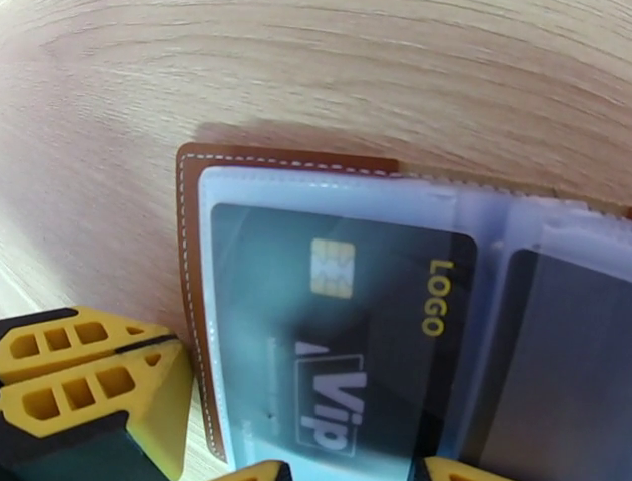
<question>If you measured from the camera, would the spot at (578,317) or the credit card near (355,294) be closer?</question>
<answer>the spot at (578,317)</answer>
